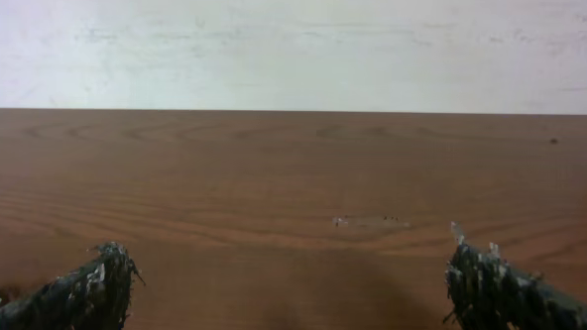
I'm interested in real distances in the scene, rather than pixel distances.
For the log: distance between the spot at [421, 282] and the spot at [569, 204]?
23.1 centimeters.

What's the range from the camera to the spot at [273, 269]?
30.2 centimeters.

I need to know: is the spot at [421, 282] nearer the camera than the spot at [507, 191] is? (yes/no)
Yes.

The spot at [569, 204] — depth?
38.1 centimeters.

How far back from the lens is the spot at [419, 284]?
28.9 centimeters.

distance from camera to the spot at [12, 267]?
30.2 centimeters.

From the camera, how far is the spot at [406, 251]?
32.2 centimeters.

